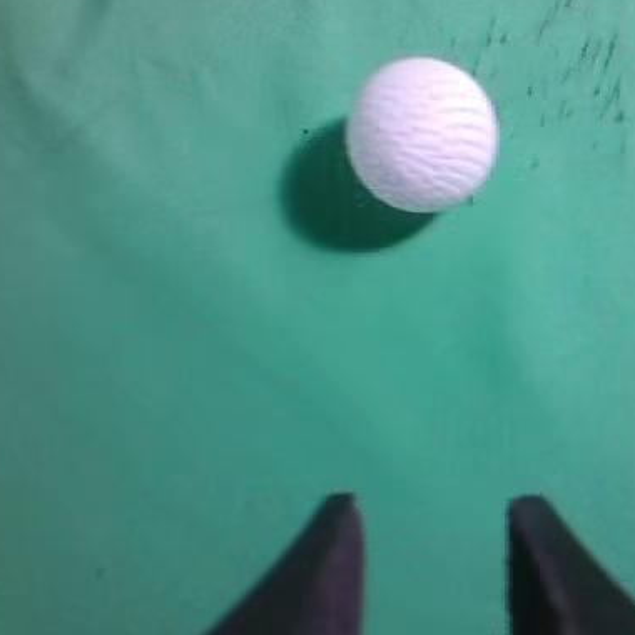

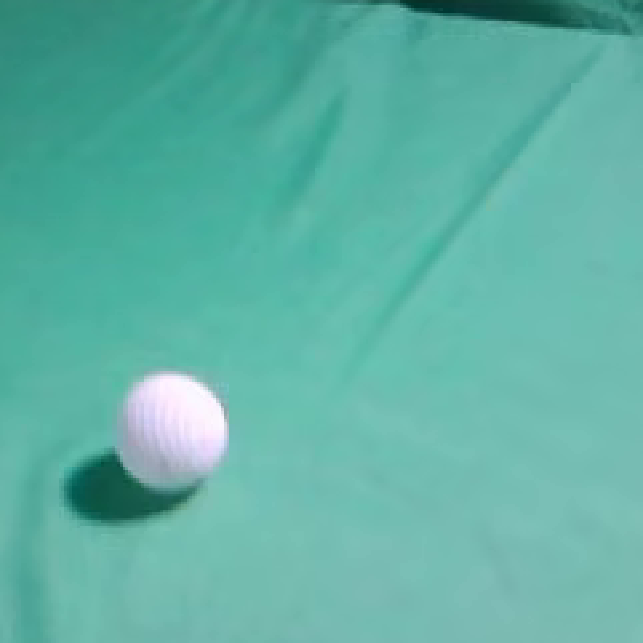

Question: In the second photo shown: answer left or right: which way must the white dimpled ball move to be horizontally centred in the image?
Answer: right

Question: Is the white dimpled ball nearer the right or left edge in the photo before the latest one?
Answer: right

